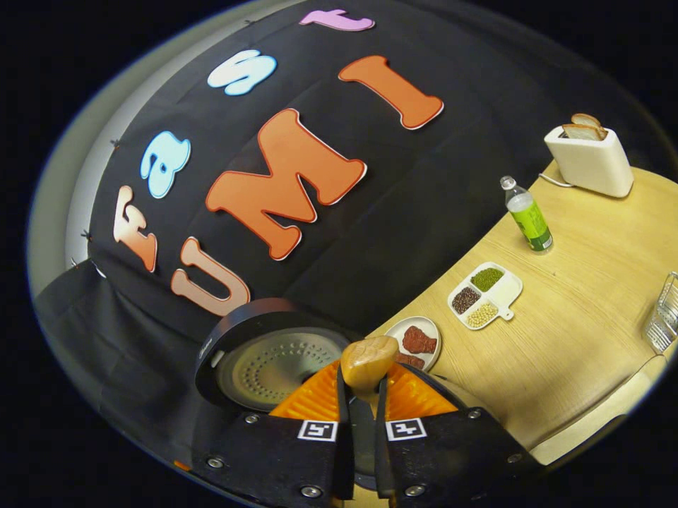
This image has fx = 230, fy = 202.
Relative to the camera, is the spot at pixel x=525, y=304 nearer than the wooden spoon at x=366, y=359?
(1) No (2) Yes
1
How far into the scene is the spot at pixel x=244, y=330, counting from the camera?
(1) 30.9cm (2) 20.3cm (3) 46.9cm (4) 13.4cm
2
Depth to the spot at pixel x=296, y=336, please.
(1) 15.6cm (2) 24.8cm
2
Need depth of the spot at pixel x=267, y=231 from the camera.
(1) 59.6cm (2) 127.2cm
1
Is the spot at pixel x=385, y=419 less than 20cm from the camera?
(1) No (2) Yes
2
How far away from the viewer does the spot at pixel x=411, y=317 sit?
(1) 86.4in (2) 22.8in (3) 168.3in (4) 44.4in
2
